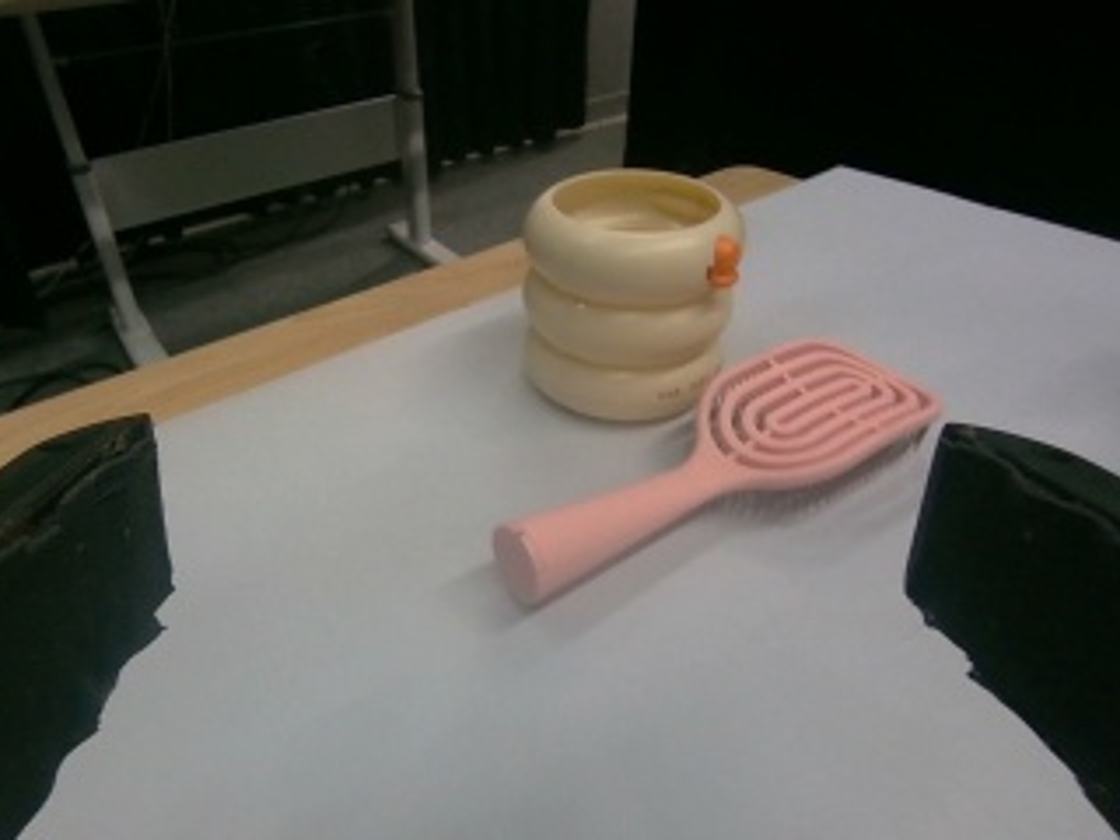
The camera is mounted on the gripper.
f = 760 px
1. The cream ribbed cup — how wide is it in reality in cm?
roughly 9.8 cm
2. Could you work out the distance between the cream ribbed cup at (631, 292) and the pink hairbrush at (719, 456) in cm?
roughly 8.0 cm
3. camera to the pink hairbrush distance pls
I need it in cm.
roughly 31.7 cm
